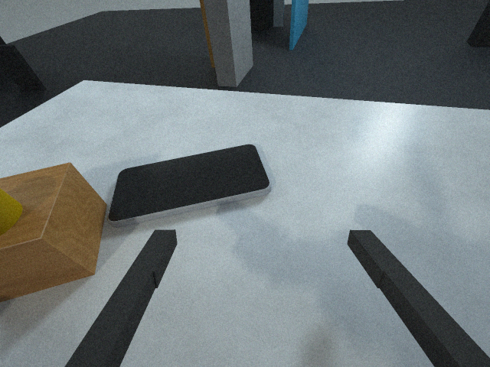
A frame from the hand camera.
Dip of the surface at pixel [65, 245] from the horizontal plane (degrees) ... 90
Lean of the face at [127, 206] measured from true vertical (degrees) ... 90
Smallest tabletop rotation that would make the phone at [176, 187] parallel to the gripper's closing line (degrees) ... 12
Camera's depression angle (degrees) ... 47
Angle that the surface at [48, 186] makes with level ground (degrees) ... 0
